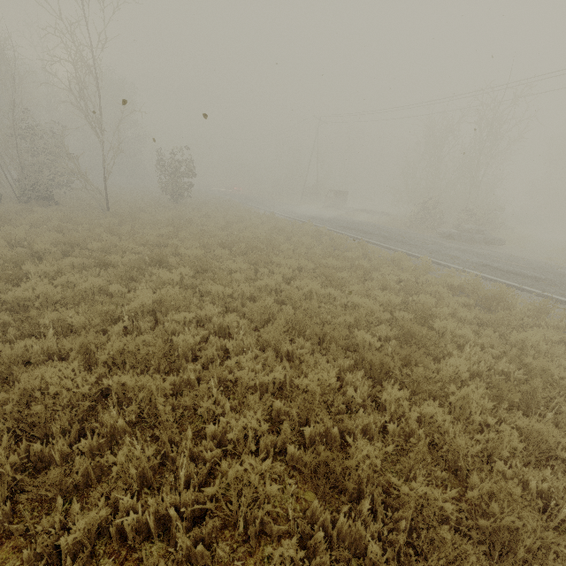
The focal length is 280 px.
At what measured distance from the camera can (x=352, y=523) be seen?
8.63 ft

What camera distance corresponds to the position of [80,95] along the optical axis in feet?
49.2

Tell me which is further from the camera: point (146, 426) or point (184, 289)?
point (184, 289)

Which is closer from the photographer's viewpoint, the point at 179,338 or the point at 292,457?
the point at 292,457

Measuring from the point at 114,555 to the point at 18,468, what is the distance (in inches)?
63.9

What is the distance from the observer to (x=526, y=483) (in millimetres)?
3320

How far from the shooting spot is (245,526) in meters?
2.84

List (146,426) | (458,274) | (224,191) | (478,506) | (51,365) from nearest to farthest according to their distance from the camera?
(478,506) < (146,426) < (51,365) < (458,274) < (224,191)

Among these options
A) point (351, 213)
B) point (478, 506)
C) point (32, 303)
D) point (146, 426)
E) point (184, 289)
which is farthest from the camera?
point (351, 213)

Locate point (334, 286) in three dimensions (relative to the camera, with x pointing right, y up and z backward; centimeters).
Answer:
(157, -12, -861)

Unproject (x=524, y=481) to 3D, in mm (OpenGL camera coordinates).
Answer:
(2846, -2336, -3330)

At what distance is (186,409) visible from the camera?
162 inches

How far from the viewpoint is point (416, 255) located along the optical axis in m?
14.3

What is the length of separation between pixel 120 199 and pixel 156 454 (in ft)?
80.4

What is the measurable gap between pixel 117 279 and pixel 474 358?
28.2 feet

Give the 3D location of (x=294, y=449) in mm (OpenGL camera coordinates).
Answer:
(135, -2039, -3461)

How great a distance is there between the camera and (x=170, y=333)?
5.61 meters

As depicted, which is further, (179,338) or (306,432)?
(179,338)

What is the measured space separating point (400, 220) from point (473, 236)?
21.5 ft

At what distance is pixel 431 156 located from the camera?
2811cm

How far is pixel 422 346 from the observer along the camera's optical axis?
5.79 metres

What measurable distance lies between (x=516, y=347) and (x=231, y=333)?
619cm
